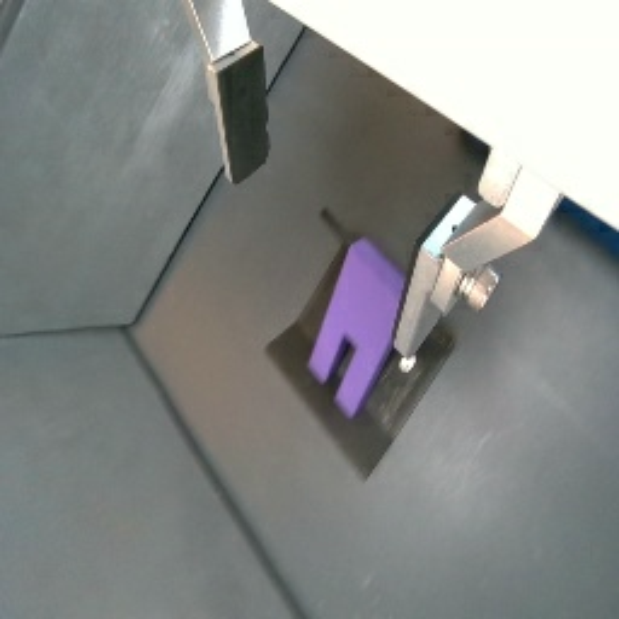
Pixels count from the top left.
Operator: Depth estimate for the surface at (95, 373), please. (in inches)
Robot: Around 16.1 in.
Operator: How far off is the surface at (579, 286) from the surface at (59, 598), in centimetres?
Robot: About 45.4 cm, straight-line.
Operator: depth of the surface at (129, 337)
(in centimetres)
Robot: About 44.7 cm.
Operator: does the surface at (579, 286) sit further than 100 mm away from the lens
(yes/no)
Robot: Yes
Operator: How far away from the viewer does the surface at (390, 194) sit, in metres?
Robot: It's about 0.346 m away.
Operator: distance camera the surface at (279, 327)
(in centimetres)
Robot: Around 37.4 cm.
